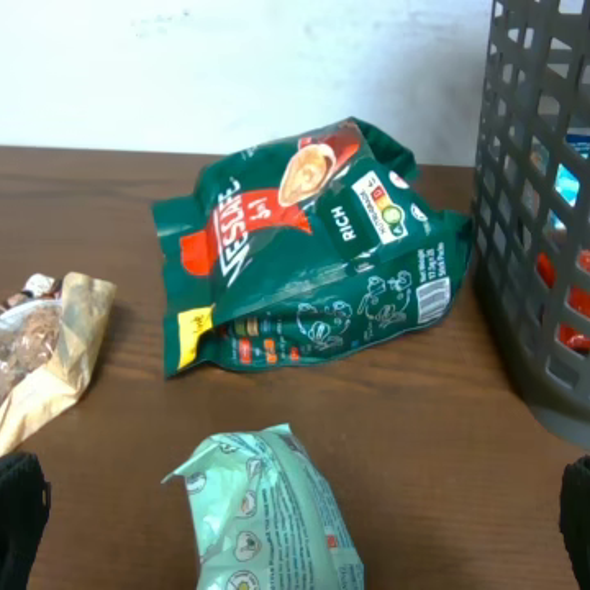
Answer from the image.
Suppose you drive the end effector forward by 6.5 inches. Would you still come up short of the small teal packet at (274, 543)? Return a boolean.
False
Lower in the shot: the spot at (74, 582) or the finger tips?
The spot at (74, 582)
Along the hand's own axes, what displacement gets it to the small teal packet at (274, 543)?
0.4 inches to the left; 4.0 inches down; 2.7 inches forward
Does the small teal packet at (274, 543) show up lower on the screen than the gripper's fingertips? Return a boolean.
True
